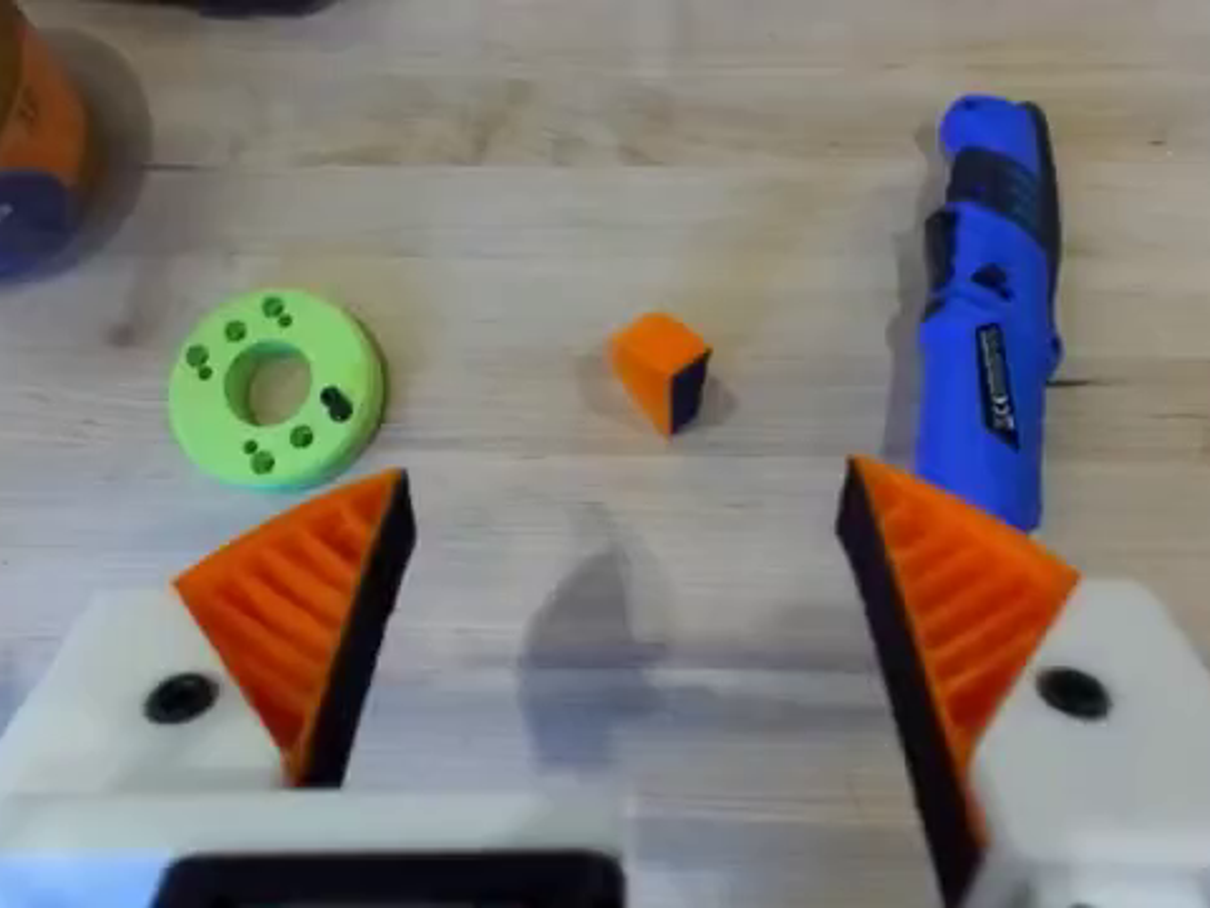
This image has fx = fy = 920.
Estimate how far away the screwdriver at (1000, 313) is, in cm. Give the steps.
Actual size ≈ 5.0 cm
Endpoints: (927, 309), (1055, 316)
Size in pixels = sqrt((1055 - 927)^2 + (316 - 309)^2) = 128 px
Depth = focal length * actual size / size in pixels = 920 * 5.0 / 128 = 35.9 cm
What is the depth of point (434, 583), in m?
0.39
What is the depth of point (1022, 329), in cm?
36.1
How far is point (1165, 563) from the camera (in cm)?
37.9
